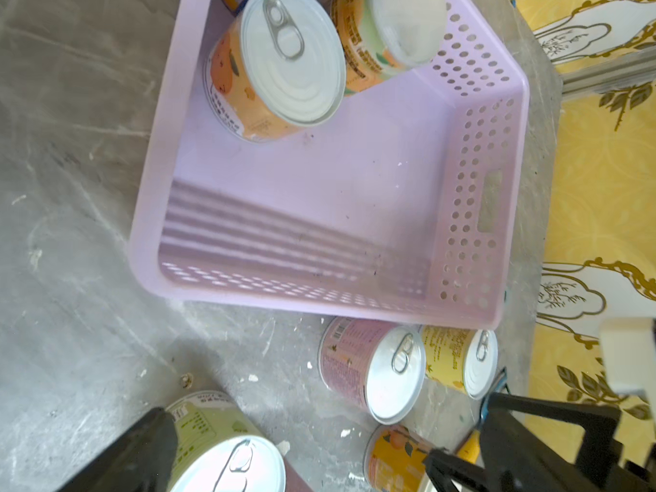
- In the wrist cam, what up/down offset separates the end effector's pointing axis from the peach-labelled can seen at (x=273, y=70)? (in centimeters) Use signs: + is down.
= -8.8
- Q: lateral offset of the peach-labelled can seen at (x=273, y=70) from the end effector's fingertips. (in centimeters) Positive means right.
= -2.8
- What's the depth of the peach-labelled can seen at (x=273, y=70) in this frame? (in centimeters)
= 18.7
